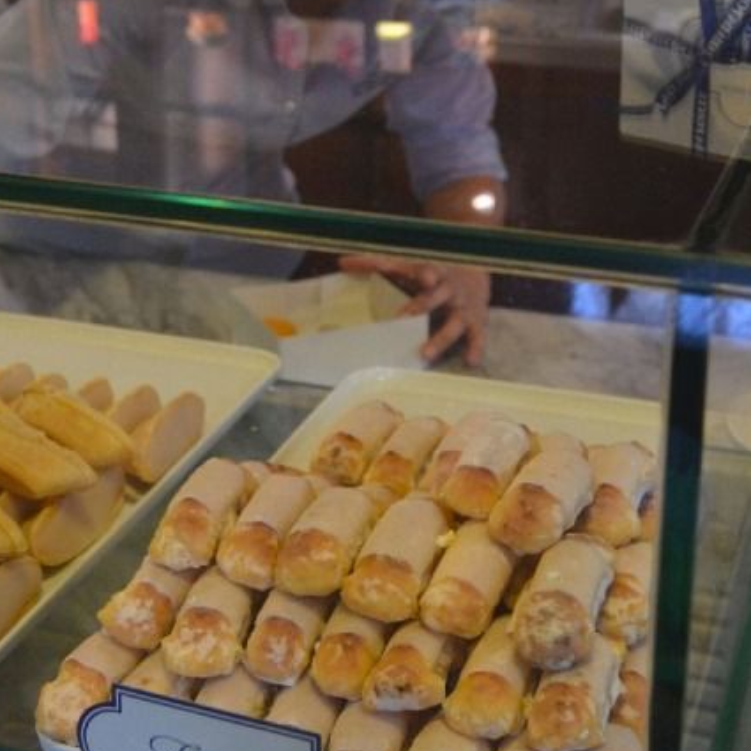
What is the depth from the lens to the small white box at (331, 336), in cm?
125.6
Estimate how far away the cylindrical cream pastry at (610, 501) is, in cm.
83.5
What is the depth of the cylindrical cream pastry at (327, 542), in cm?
78.4
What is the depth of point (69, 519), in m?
0.902
